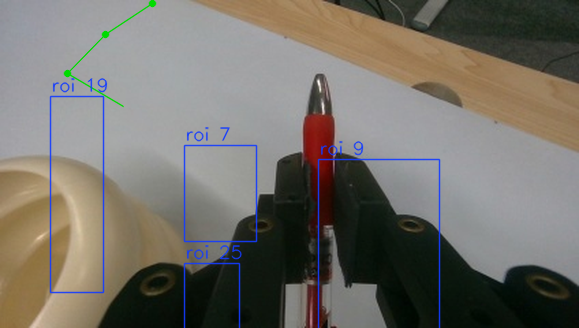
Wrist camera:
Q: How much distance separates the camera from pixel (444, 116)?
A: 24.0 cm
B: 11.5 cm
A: A
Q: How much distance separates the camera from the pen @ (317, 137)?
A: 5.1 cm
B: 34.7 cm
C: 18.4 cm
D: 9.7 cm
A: D
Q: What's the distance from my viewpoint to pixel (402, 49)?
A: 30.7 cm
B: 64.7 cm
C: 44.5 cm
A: A
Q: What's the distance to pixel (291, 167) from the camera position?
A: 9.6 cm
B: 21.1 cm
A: A
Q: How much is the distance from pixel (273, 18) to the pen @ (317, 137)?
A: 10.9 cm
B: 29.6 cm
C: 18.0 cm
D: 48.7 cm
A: B
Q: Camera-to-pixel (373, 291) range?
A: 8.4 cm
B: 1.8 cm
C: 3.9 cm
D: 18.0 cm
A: D
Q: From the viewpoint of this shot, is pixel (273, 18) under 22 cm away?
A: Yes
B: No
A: B
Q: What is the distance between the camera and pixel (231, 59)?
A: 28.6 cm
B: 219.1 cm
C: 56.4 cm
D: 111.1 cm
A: A
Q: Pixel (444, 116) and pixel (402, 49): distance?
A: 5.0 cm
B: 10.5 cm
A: B
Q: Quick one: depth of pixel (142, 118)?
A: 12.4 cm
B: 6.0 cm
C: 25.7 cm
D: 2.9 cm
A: C
